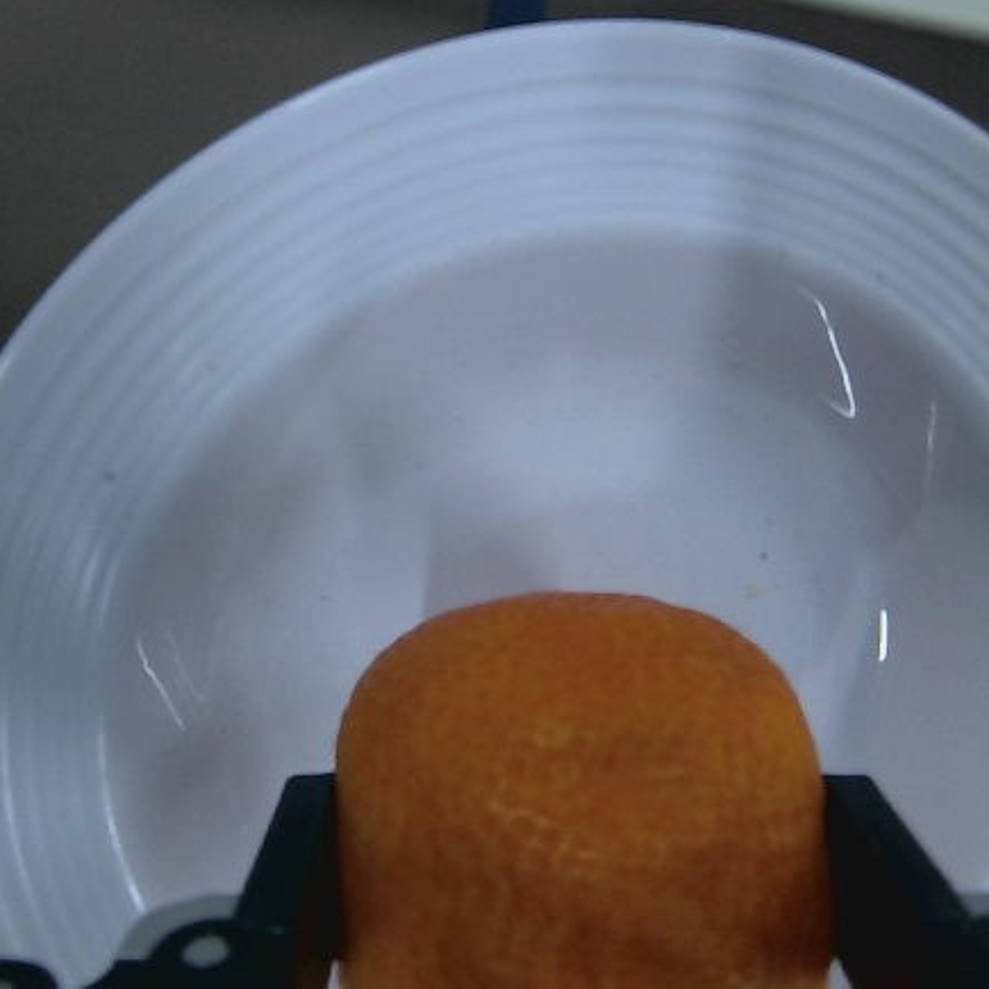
How far is the white round plate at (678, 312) from where the picture was taken? No need to be exact. Don't use digits. -> Seventeen centimetres.
To line the hand up with the white round plate, how far left or right, and how far up or down? No need to be exact. Don't use digits. -> Two centimetres right; eight centimetres up.
Measure how far the orange sits above or below the gripper's centerline in the wrist view. No need to be exact. Don't use digits. -> Two centimetres up.
